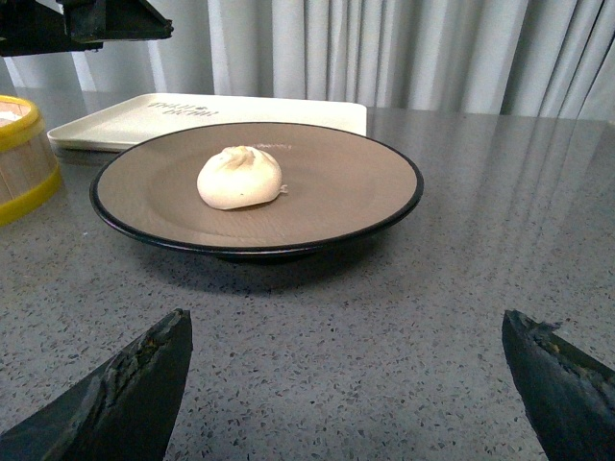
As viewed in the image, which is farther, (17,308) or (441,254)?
(441,254)

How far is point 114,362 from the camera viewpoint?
0.076 m

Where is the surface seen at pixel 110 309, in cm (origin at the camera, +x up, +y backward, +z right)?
(-4.2, -21.3, -11.0)

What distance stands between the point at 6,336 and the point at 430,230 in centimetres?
27.6

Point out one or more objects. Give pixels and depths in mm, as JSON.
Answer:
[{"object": "plate", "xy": [404, 192], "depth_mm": 245}, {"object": "bun", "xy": [238, 177], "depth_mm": 251}]

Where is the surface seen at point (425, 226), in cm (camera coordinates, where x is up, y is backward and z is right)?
(0.7, -30.3, 9.3)

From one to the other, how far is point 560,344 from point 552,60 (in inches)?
26.80

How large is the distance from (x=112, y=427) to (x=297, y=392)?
111mm

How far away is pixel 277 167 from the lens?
0.890 ft

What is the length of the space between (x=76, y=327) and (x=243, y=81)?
0.595 metres

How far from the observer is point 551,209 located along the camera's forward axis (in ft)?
1.101

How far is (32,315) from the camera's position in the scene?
20.8 cm

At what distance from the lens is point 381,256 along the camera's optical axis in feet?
0.863

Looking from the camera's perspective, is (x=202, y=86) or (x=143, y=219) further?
(x=202, y=86)

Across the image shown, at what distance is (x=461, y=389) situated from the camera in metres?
0.172

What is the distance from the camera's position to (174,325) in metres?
0.089

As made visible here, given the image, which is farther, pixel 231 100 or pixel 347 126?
pixel 231 100

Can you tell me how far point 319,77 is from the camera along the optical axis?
0.665m
